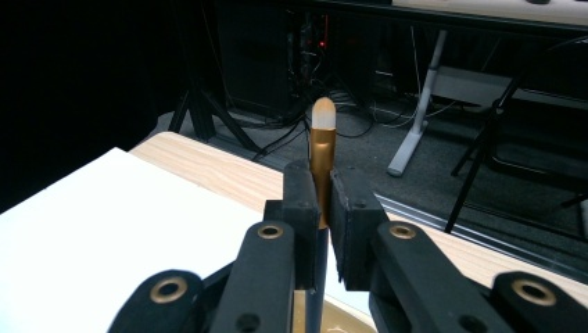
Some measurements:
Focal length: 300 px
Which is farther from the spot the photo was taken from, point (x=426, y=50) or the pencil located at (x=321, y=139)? Point (x=426, y=50).
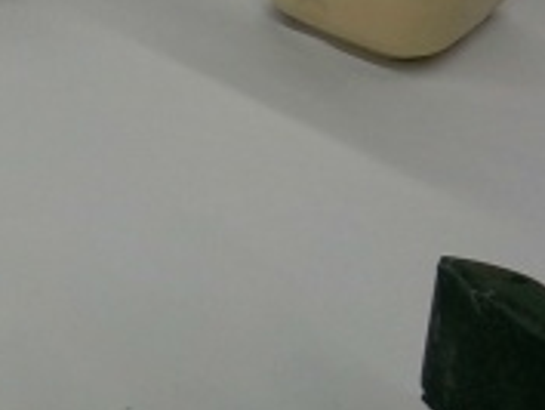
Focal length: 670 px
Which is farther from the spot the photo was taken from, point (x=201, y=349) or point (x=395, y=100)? Point (x=395, y=100).
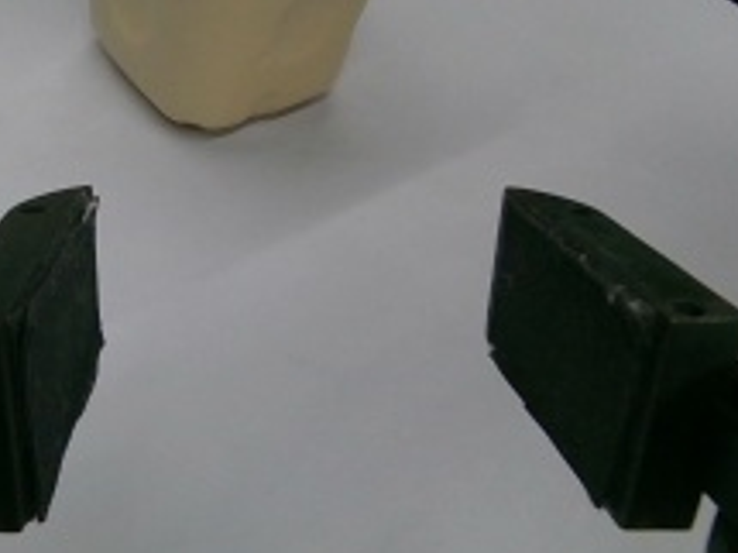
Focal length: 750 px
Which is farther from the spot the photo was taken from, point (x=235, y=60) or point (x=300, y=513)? Point (x=235, y=60).
